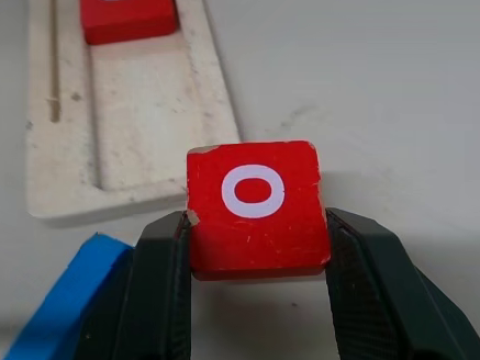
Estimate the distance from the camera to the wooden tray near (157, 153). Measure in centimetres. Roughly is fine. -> 13 cm
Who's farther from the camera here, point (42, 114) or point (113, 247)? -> point (42, 114)
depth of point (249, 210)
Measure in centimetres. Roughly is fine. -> 10 cm
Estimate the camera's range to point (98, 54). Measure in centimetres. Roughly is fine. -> 15 cm
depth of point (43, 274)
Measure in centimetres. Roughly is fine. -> 11 cm
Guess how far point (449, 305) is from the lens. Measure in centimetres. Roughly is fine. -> 7 cm
